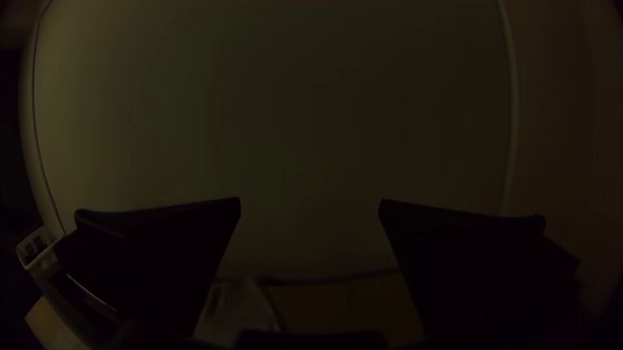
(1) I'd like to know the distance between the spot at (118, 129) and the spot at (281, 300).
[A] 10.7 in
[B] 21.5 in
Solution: [B]
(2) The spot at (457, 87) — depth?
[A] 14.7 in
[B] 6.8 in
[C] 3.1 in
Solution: [A]
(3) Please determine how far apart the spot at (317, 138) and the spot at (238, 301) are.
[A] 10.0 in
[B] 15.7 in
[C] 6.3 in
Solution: [B]
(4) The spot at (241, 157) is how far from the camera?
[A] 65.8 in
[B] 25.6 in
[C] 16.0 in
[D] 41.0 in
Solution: [C]
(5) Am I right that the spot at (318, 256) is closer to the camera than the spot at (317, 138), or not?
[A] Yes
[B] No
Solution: [B]
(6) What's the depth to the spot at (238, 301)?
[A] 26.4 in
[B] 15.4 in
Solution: [B]
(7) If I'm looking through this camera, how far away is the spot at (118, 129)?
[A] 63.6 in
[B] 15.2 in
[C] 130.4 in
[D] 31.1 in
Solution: [B]
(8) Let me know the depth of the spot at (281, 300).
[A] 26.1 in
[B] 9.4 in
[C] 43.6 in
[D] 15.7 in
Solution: [D]
